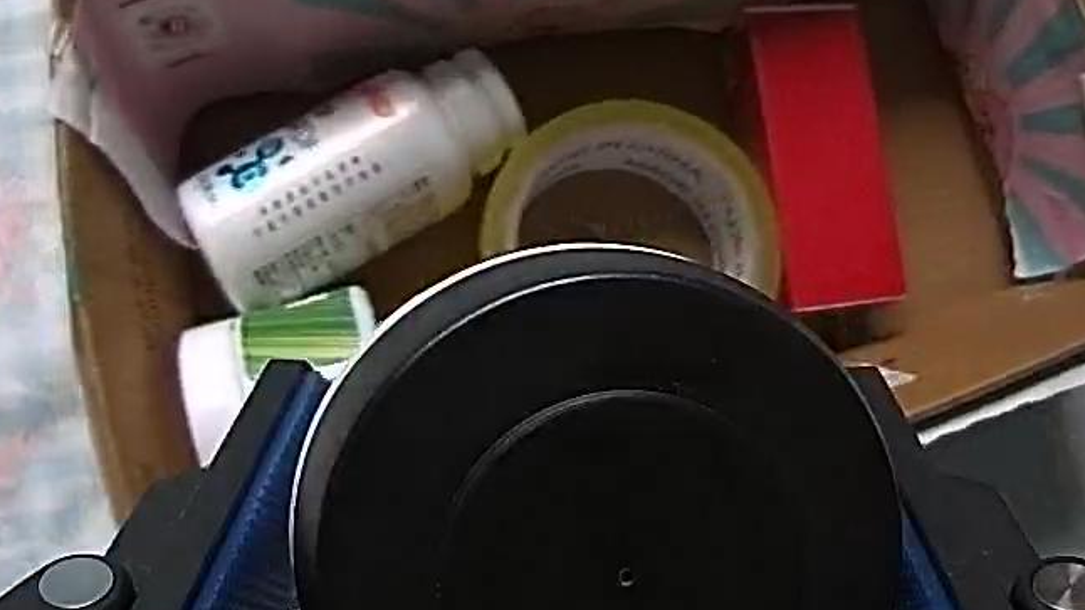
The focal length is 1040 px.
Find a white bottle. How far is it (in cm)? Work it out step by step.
Pixel: (301, 205)
Edge pixels: (204, 258), (511, 94)
Size in the image = √((511 − 204)² + (258 − 94)²) = 348 px
True size ≈ 10.7 cm
Depth = focal length × true size ÷ size in the image = 1040 × 10.7 ÷ 348 = 32.0 cm
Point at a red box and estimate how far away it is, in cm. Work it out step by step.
Pixel: (813, 84)
Edge pixels: (796, 6), (847, 308)
Size in the image = √((847 − 796)² + (308 − 6)²) = 306 px
True size ≈ 10.8 cm
Depth = focal length × true size ÷ size in the image = 1040 × 10.8 ÷ 306 = 36.7 cm
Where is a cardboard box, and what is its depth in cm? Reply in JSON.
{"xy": [123, 303], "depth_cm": 25.5}
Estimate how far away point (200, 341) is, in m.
0.276
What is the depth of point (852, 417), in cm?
9.3
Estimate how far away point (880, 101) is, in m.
0.376
